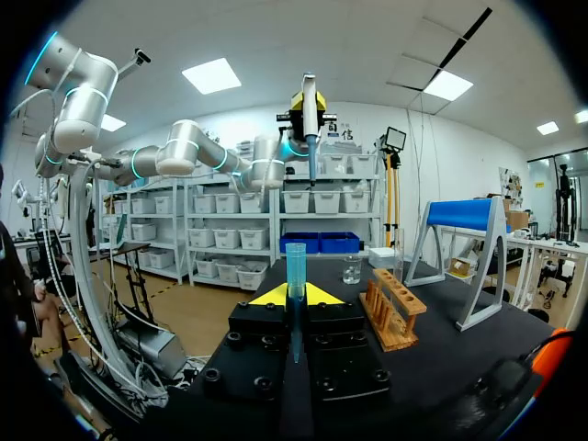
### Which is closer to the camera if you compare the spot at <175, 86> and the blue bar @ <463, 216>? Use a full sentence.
Of the spot at <175, 86> and the blue bar @ <463, 216>, the lower depth value goes to the blue bar @ <463, 216>.

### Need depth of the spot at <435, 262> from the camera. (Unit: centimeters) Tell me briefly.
From the lens, the spot at <435, 262> is about 246.1cm away.

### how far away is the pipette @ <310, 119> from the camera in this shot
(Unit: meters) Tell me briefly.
The camera sees the pipette @ <310, 119> at a depth of 0.315m.

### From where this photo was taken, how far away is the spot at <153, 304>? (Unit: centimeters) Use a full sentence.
The spot at <153, 304> has a depth from the camera of 151.0cm.

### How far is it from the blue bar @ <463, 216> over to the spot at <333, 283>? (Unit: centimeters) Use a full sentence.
The distance of the blue bar @ <463, 216> from the spot at <333, 283> is about 45.4cm.

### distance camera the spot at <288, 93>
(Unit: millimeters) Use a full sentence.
From where the picture was taken, the spot at <288, 93> is about 2351mm away.

